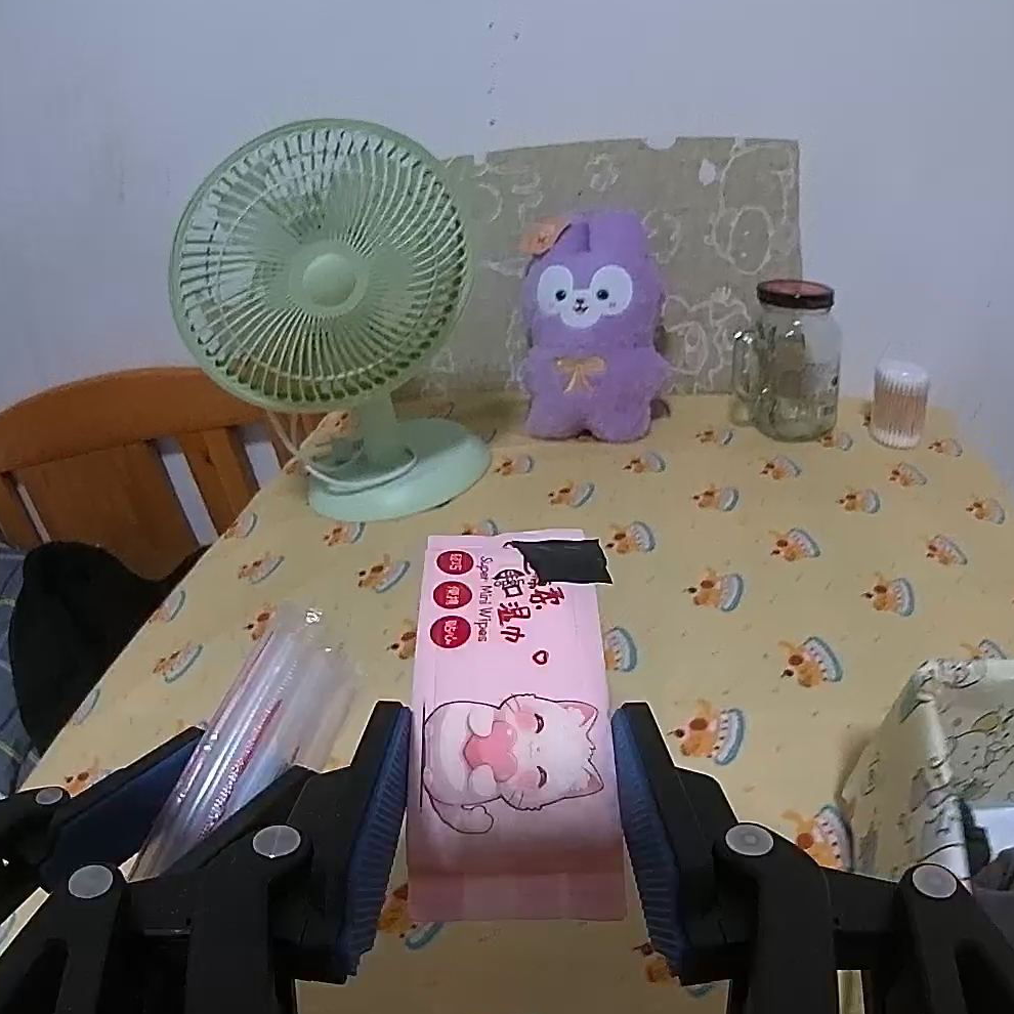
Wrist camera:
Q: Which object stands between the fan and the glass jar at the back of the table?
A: The plush toy.
Q: How long is the cartoon cat located at x=511, y=728 please, in centimeters? Use a full sentence.
A: Measured along its longest side, the cartoon cat located at x=511, y=728 is about 3.3 cm.
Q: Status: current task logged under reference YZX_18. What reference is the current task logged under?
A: YZX_18
Q: Find the real distance, not the image one, between the green desk fan located at x=327, y=319 and the cartoon cat located at x=511, y=728. Use centimeters. Use a full sentence.
A: The 3D distance between the green desk fan located at x=327, y=319 and the cartoon cat located at x=511, y=728 comes to 35.2 cm.
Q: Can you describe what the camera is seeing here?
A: A gripper is positioned around a pink packet of wipes above a table with a patterned yellow cloth. Towards the back of the table are a fan, a plush toy, a glass jar with a handle and a container of cotton swabs. A wooden chair stands to the left, and a pale wall is behind everything.
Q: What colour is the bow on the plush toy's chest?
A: The bow is a golden yellow.
